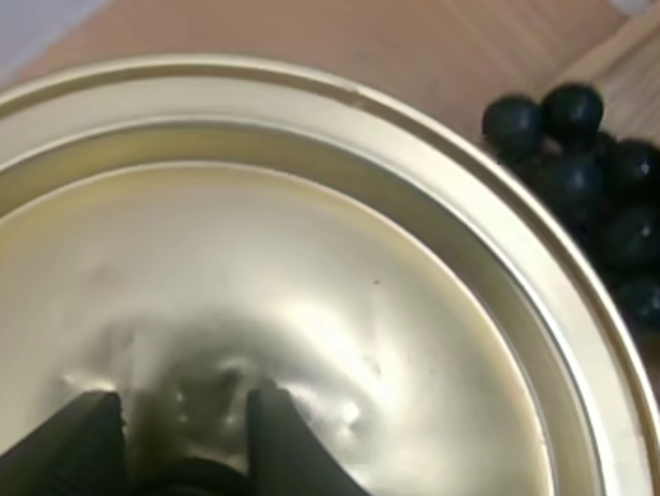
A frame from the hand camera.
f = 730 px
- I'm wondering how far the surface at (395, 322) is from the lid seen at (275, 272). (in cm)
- 2.6 cm
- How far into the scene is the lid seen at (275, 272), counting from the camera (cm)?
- 14.8 cm
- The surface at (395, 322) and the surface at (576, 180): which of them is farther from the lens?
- the surface at (576, 180)
